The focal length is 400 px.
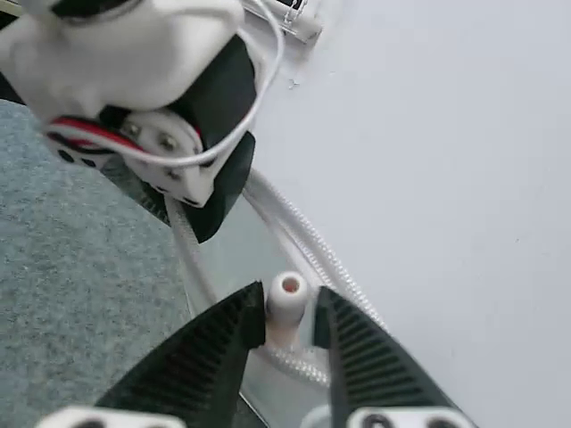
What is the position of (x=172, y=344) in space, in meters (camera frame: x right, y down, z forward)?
(-0.028, 0.031, 0.095)

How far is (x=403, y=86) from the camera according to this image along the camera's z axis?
45.8 cm

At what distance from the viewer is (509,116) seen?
1.299 ft

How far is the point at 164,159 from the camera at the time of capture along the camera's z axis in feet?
0.36

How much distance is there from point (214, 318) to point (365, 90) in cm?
43.0

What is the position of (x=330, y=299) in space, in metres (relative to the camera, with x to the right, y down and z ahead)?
(0.011, 0.025, 0.119)

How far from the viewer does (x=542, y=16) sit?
0.38 meters

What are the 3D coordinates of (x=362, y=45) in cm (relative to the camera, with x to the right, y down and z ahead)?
(8.4, -20.4, 48.9)

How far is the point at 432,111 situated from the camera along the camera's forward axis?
43.8cm

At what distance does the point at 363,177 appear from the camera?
471 mm

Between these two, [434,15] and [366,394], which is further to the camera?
[434,15]

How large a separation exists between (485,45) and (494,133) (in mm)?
91

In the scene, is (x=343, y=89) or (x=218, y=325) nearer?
(x=218, y=325)

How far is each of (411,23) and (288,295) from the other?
0.43 m

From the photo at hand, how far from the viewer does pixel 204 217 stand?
14.3 cm

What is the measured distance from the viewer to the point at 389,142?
45.9cm

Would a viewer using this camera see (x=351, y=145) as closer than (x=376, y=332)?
No

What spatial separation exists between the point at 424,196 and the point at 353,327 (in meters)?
0.35

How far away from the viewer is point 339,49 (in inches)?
19.95

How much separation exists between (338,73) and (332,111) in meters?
0.05

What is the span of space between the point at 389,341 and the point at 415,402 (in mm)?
20
